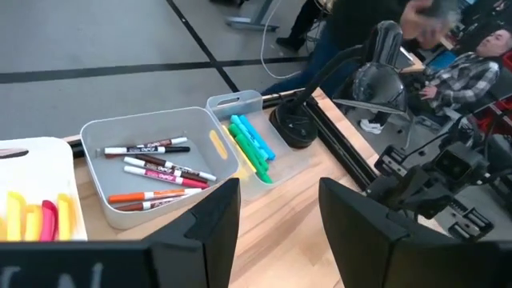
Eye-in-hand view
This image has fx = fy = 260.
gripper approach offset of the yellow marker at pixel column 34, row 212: 7 inches
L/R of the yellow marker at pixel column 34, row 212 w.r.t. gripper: left
